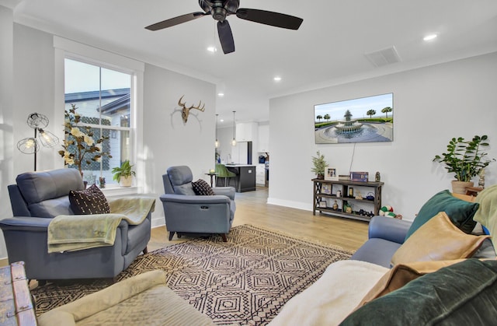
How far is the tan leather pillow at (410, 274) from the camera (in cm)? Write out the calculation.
Edges: (354, 309), (465, 259)
Actual span: about 30.6 cm
Apparent span = sqrt((465 - 354)^2 + (309 - 259)^2) = 122 px
Focal length: about 240 px
Depth = focal length * actual span / apparent span = 240 * 30.6 / 122 = 60.2 cm
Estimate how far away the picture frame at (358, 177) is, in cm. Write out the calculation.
Edges: (350, 176), (368, 177)
Actual span: about 32.1 cm
Apparent span = sqrt((368 - 350)^2 + (177 - 176)^2) = 18 px
Depth = focal length * actual span / apparent span = 240 * 32.1 / 18 = 428.0 cm
